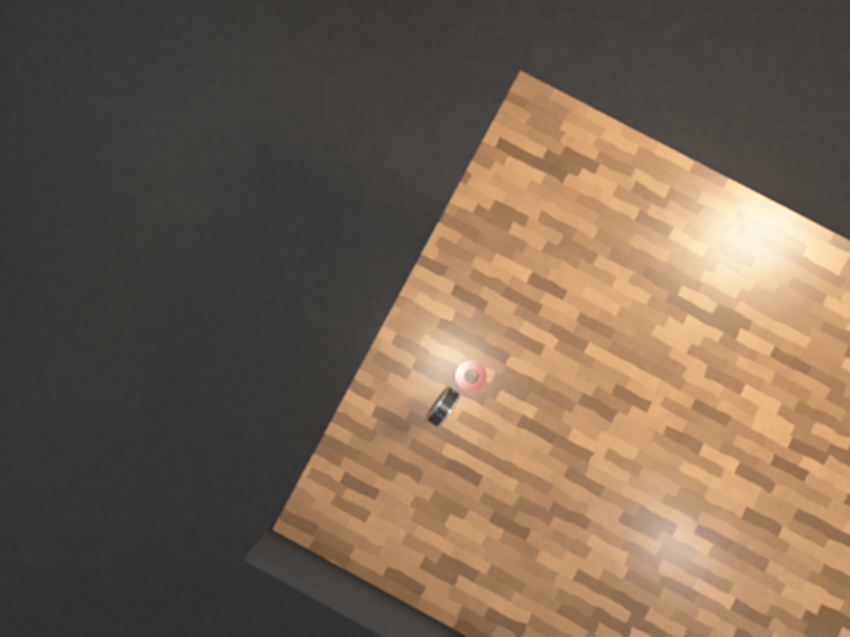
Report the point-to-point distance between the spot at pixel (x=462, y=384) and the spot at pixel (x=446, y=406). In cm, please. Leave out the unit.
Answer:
8.6
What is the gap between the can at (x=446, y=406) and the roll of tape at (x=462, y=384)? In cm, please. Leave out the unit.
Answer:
1.7
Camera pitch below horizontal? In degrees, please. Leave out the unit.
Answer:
87
